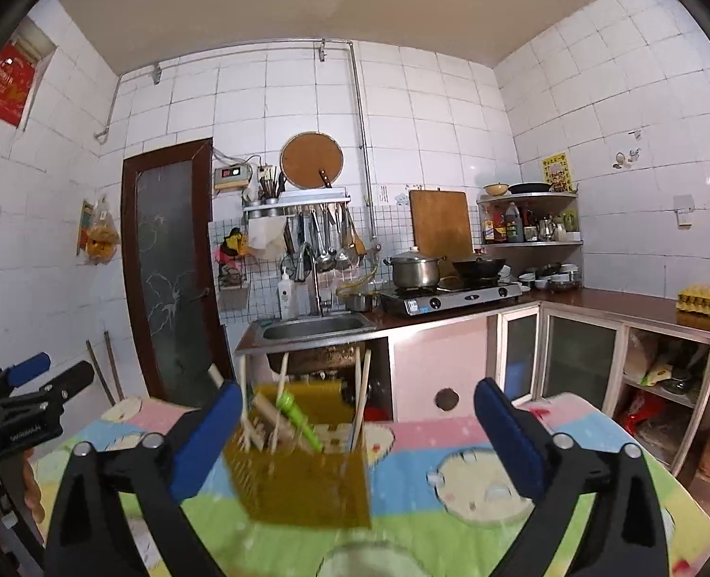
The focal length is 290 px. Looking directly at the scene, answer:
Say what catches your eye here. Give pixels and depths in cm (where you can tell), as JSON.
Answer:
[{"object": "yellow slatted utensil basket", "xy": [308, 482], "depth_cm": 24.2}, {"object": "cartoon-print tablecloth", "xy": [473, 468], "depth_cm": 31.5}, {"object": "steel sink", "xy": [318, 326]}, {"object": "green-handled utensil", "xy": [288, 403], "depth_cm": 29.6}, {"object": "gas stove", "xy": [454, 296], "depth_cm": 130.5}]

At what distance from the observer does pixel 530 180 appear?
1.875 meters

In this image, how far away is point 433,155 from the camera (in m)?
1.774

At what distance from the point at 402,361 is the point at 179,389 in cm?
140.4

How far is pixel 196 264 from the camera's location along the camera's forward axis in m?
1.495

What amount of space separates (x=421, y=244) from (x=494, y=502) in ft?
5.335

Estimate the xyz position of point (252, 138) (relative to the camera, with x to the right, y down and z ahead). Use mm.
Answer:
(-612, -903, 1500)

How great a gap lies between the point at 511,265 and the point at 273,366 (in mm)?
1744

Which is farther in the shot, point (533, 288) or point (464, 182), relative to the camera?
point (464, 182)

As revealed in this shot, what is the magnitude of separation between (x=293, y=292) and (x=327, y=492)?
1384 millimetres

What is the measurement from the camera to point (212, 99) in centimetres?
140.5

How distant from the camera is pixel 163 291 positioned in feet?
4.817

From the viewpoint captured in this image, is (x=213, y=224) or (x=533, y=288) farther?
(x=533, y=288)

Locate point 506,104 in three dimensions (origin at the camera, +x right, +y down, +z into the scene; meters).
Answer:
(1.300, -1.607, 1.886)

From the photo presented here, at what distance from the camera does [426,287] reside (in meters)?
1.380

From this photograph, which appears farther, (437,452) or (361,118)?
(361,118)

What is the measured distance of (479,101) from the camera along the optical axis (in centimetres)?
184.6

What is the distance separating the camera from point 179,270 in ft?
4.860
